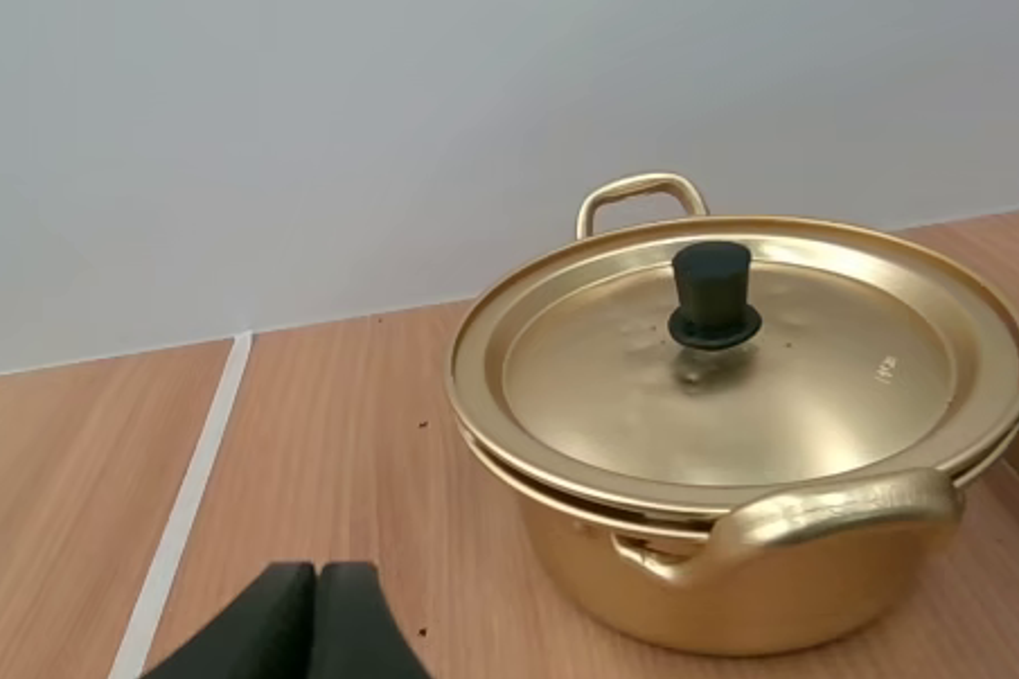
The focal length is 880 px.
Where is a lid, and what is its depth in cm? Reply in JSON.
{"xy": [641, 373], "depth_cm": 26.4}
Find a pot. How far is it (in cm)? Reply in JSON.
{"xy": [742, 429], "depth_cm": 23.5}
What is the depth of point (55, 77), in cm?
42.9
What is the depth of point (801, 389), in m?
0.244
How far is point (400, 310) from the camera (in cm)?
49.9
